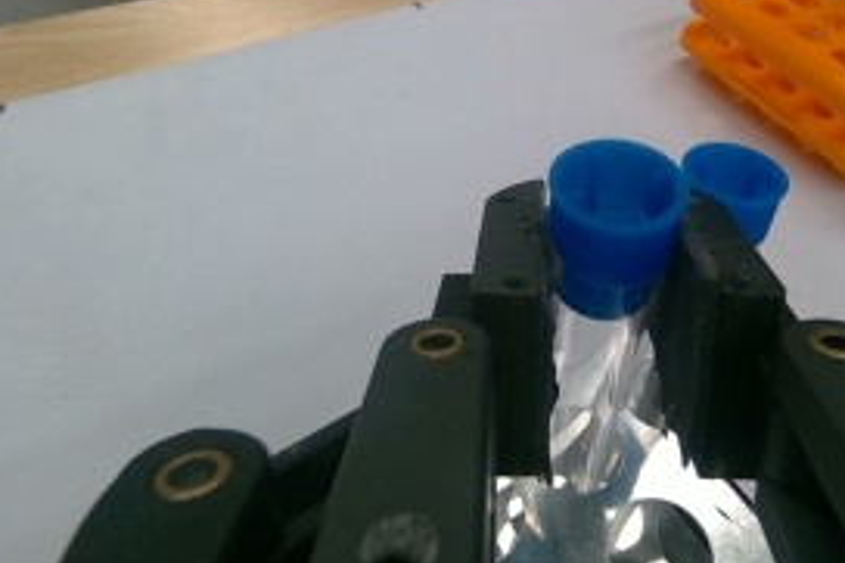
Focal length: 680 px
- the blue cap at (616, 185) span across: 0.7 inches
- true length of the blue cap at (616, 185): 1.0 inches
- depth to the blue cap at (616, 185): 3.9 inches
